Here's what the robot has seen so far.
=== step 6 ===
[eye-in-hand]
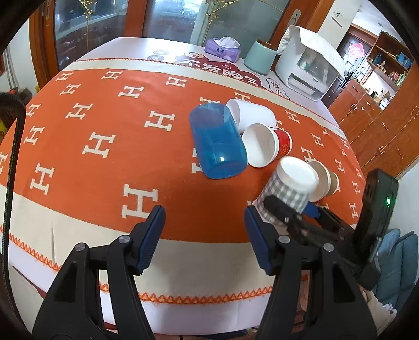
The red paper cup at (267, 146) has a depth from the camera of 24.2 centimeters.
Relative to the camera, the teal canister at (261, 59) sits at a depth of 51.6 centimeters.
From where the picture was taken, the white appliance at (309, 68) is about 49.5 centimeters away.
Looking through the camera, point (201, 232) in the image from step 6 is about 19.2 centimeters away.
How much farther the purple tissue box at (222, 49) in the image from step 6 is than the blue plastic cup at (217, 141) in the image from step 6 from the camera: 30.5 centimeters.
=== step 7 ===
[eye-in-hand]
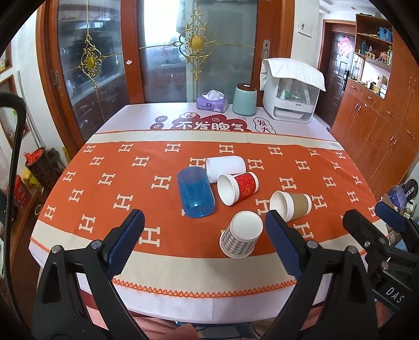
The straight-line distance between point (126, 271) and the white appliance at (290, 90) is 88.2 centimeters.
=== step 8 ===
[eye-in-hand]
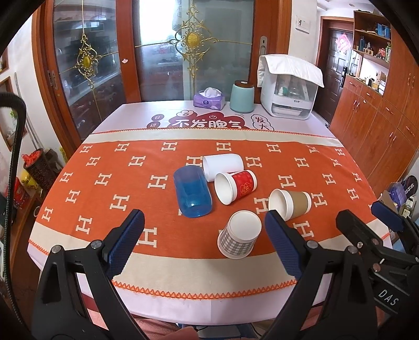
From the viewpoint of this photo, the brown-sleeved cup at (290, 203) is 28.8 centimeters away.
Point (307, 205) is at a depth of 30.1 centimeters.
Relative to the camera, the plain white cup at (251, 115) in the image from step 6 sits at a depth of 26.9 centimeters.
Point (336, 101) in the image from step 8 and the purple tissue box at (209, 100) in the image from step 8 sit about 293.7 centimeters from each other.
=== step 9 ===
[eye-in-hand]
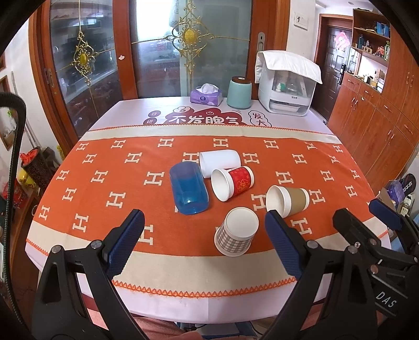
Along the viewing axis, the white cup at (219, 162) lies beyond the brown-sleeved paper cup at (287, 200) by 9.3 centimeters.
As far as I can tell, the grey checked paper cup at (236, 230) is 22.8 centimeters from the camera.
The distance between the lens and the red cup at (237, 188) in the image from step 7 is 33.4 centimeters.
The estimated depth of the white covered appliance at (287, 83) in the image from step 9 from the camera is 60.9 centimeters.
